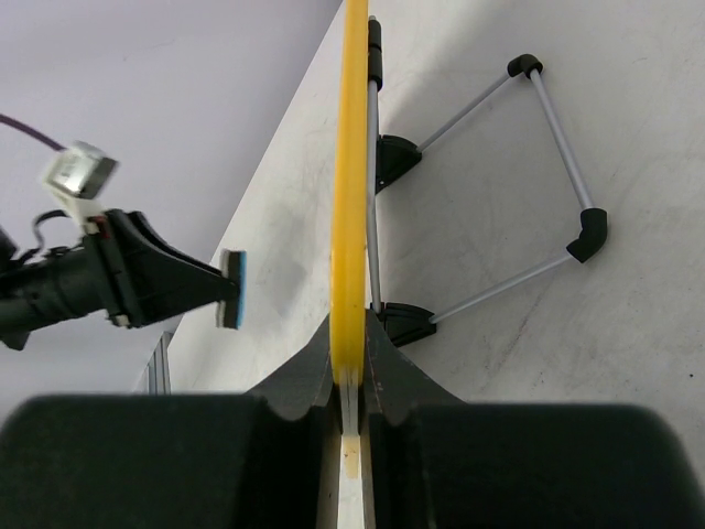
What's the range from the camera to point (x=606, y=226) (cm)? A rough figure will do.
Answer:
20
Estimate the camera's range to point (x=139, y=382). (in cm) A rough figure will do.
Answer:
83
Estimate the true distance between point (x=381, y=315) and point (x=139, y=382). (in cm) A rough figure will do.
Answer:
73
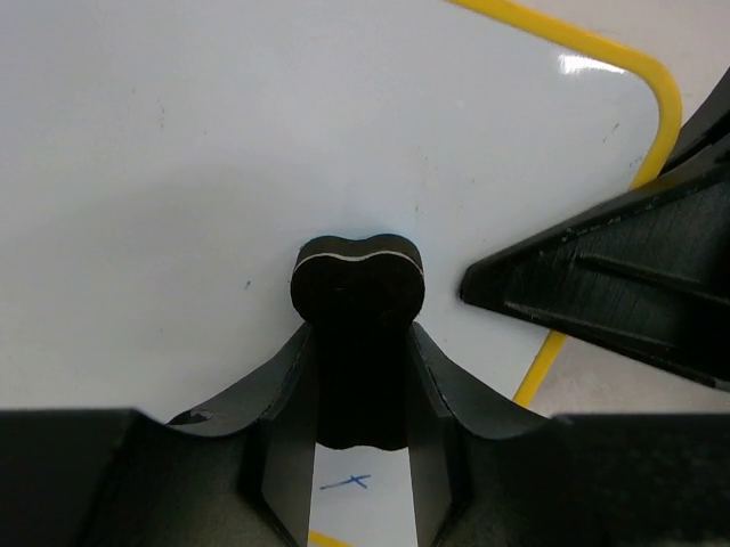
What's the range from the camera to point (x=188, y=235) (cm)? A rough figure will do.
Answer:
14
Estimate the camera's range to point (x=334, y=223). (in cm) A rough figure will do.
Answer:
14
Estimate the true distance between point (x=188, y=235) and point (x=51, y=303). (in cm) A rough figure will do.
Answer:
6
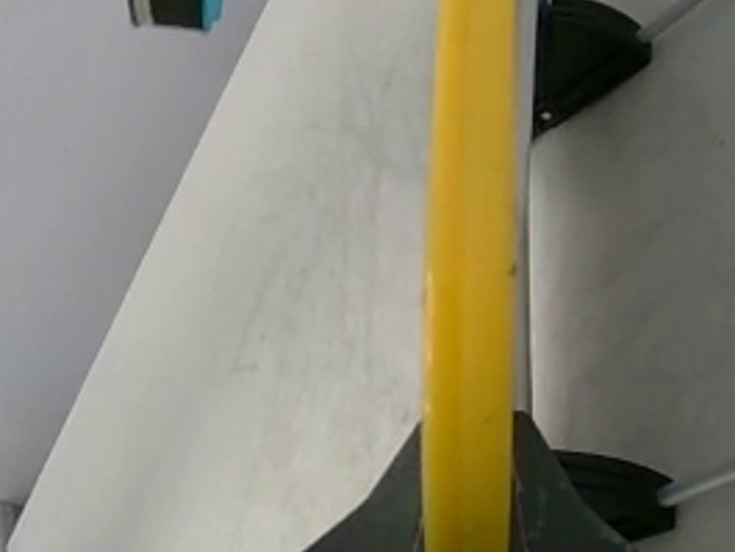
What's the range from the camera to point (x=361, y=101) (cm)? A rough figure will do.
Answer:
52
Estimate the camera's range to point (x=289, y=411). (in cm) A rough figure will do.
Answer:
46
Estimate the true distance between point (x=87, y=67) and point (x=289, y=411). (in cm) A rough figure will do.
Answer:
39
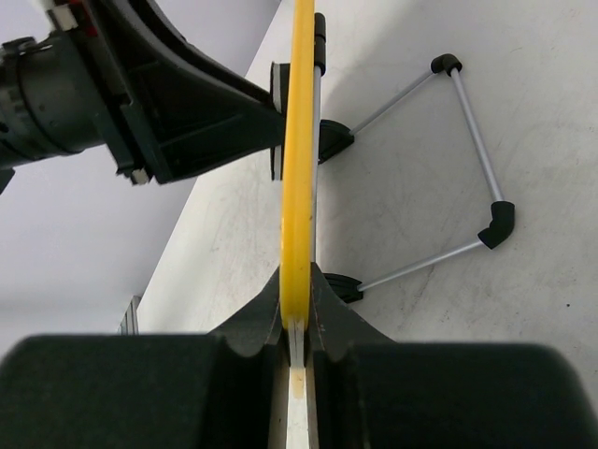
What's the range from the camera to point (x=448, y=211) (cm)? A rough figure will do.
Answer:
22
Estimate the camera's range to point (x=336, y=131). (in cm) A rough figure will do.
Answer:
32
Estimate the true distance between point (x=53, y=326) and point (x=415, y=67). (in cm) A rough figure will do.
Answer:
83
